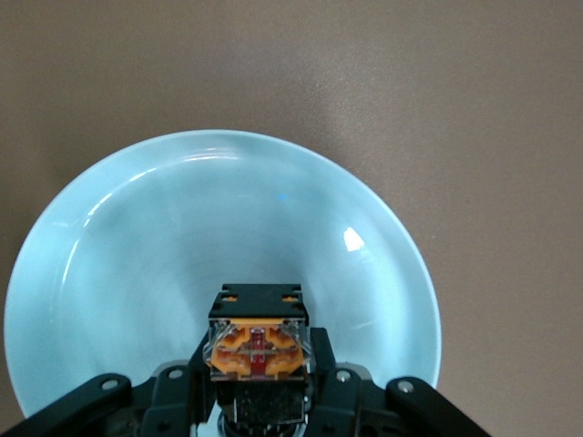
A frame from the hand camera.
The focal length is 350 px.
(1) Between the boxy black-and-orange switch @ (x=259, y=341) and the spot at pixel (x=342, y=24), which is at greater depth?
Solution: spot at pixel (x=342, y=24)
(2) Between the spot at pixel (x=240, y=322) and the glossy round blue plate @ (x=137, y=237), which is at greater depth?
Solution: glossy round blue plate @ (x=137, y=237)
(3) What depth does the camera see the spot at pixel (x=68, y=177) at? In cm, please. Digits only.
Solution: 15.6
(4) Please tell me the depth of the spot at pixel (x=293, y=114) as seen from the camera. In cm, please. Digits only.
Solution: 15.2
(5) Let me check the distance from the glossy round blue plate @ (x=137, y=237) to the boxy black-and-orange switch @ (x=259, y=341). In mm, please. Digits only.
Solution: 74
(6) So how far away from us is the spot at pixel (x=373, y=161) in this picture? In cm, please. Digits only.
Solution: 15.5
